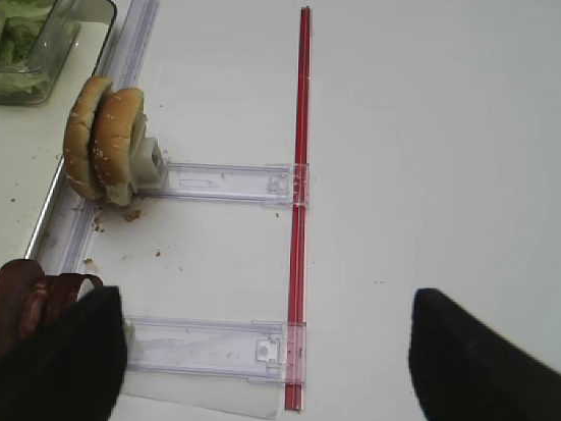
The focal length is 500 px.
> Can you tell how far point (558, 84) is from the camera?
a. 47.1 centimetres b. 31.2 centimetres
a. 47.1 centimetres
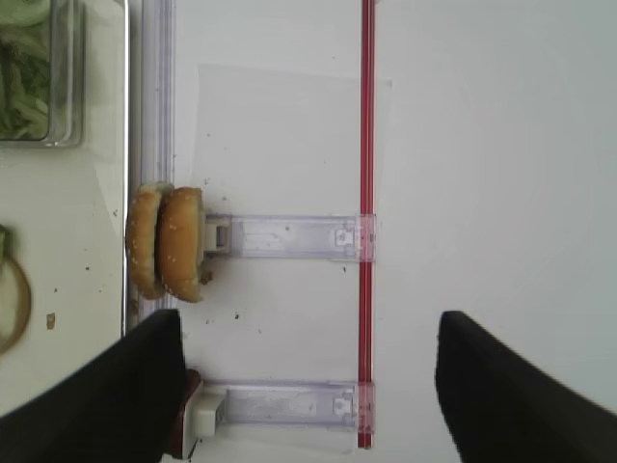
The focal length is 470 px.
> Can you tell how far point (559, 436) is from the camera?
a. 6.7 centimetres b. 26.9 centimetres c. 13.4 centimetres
a. 6.7 centimetres
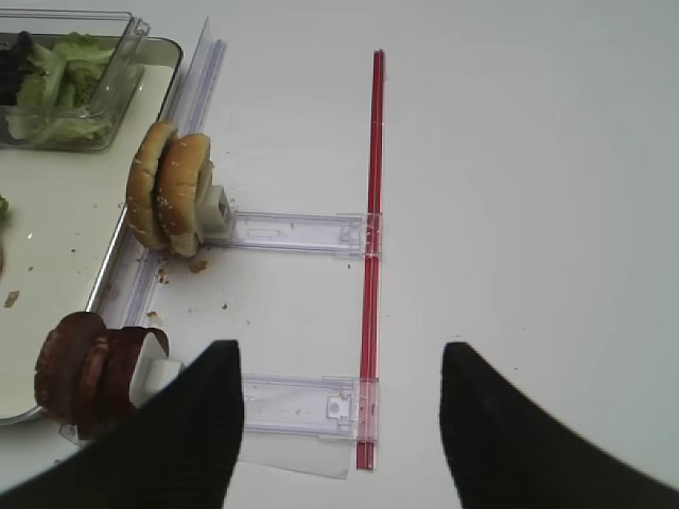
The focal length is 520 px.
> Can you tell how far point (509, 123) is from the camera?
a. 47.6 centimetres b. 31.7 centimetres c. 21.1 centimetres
a. 47.6 centimetres
